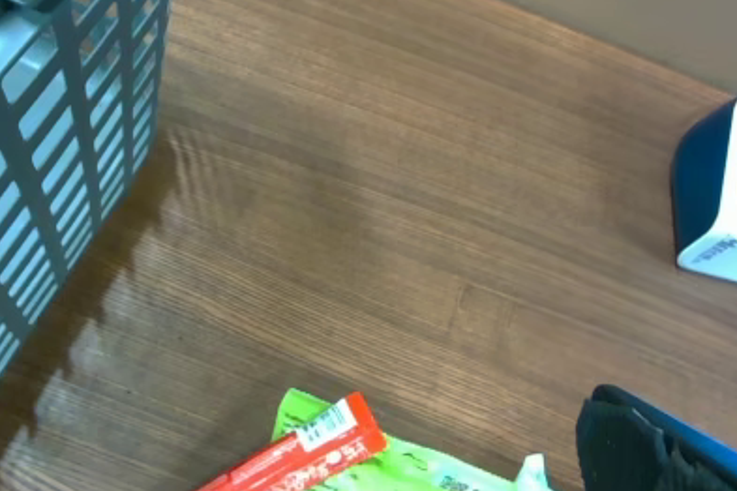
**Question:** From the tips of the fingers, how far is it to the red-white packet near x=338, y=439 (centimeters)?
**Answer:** 26.3 centimeters

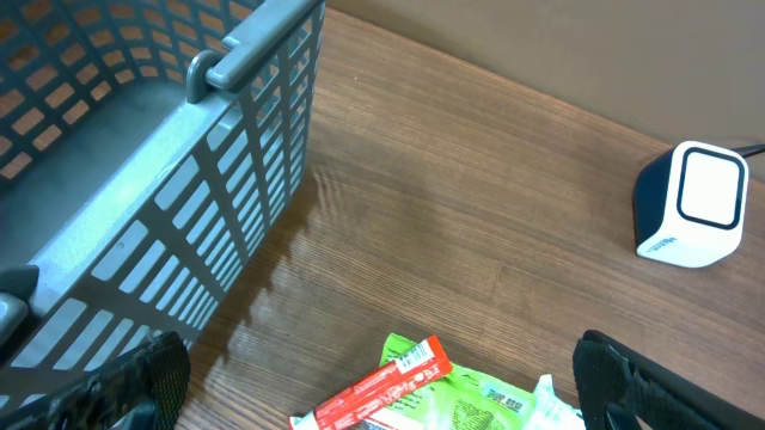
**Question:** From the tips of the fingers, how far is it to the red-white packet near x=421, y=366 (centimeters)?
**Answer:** 26.3 centimeters

